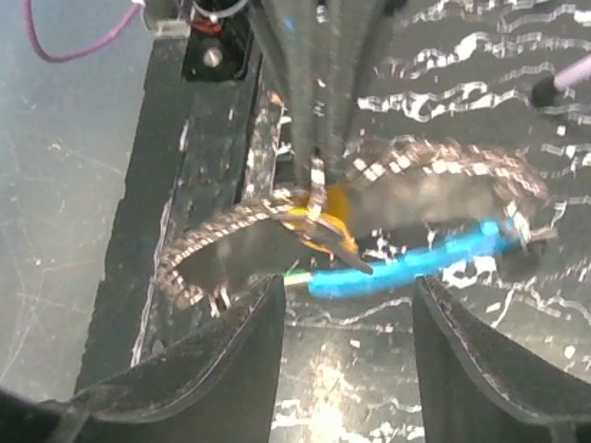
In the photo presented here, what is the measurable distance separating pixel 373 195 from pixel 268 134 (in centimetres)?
37.5

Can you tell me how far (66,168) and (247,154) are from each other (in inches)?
7.61

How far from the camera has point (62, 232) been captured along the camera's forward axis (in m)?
0.58

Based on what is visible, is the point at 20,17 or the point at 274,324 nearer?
the point at 274,324

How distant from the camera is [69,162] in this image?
0.60m

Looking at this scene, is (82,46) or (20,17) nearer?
(82,46)

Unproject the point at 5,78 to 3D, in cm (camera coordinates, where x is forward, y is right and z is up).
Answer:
(67.3, -33.0, 16.4)

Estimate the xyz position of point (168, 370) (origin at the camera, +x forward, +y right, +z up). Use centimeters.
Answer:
(8.7, -1.9, -2.2)

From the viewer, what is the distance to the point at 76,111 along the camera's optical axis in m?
0.62

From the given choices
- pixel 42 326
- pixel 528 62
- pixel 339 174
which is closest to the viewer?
pixel 339 174

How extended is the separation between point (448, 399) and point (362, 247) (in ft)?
1.27

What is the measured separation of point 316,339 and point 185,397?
0.40 metres

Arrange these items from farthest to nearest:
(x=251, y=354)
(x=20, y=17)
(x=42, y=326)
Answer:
(x=20, y=17)
(x=42, y=326)
(x=251, y=354)

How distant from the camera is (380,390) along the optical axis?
0.44 metres

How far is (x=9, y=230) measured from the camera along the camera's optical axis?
595 millimetres

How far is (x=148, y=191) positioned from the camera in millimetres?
563

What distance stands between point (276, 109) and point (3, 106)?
1.046ft

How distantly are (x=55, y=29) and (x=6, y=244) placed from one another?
262mm

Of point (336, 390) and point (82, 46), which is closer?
point (336, 390)

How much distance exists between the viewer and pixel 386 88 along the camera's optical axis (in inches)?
20.84

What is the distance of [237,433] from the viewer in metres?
0.09

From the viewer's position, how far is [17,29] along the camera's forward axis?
695 mm

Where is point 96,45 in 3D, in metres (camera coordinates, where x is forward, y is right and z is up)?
(0.647, -0.220, 0.196)
